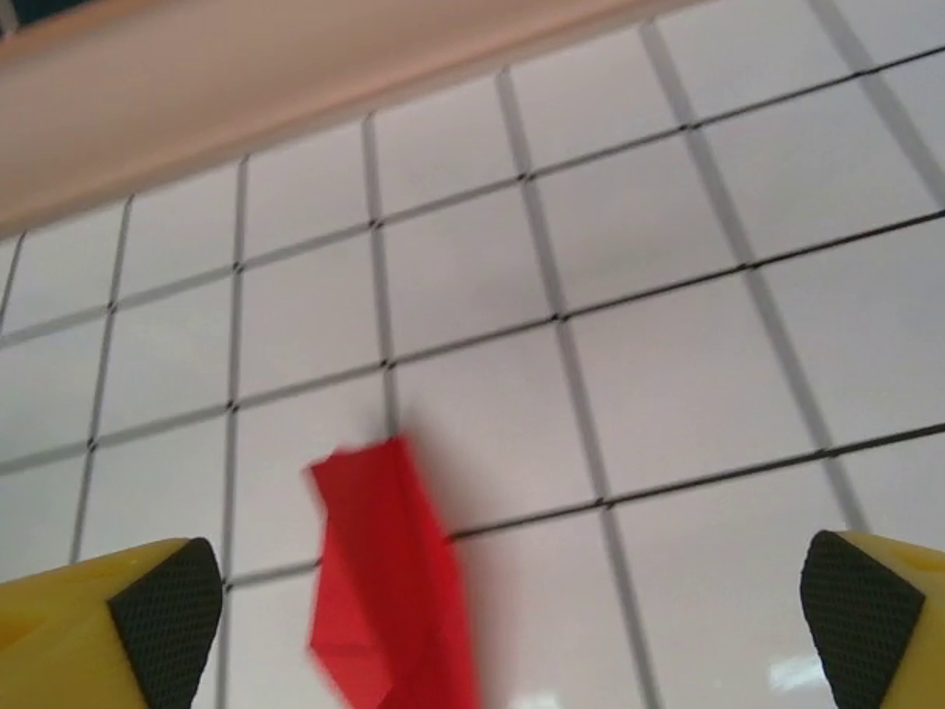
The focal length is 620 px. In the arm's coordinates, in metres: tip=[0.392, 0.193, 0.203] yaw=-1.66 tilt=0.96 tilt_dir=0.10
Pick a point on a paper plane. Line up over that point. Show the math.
Paper plane: pixel (389, 585)
Where the gripper would land: (630, 624)
Error right in the image ≈ -0.104 m
Error up in the image ≈ 0.018 m
Image right, in the arm's axes = (cos(yaw), sin(yaw)) = (cos(-1.66), sin(-1.66)) = (-0.089, -0.996)
Image up, in the arm's axes = (-sin(yaw), cos(yaw)) = (0.996, -0.089)
Move = error right · image right + error up · image up = -0.104 · (-0.089, -0.996) + 0.018 · (0.996, -0.089) = (0.027, 0.102) m
New position = tip + move = (0.392, 0.193) + (0.027, 0.102) = (0.419, 0.295) m
Distance to move = √(0.027² + 0.102²) = 0.106 m
Lined up before the move (within 0.02 m)? 0.106 ≥ 0.02, so no
